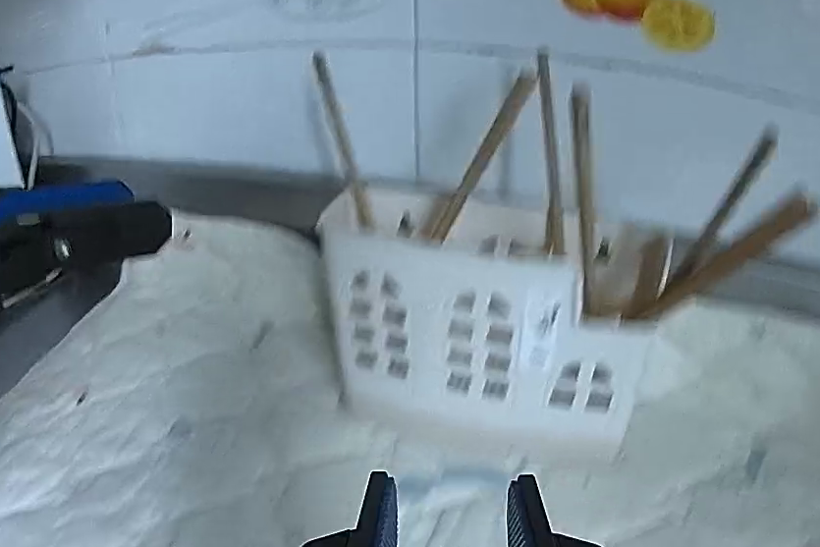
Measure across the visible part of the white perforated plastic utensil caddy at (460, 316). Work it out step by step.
Actual size ≈ 18.4 cm
Endpoints: (331, 296), (649, 347)
Size in pixels = √((649 - 331)² + (347 - 296)²) = 322 px
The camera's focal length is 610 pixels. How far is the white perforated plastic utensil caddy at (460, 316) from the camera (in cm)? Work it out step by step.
Distance from the camera = focal length × actual size / size in pixels = 610 × 18.4 / 322 = 34.9 cm
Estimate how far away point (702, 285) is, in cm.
27.0
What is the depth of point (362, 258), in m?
0.327
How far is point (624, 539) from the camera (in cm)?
32.5
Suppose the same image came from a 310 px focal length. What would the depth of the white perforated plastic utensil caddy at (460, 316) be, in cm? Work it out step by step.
Distance from the camera = focal length × actual size / size in pixels = 310 × 18.4 / 322 = 17.7 cm
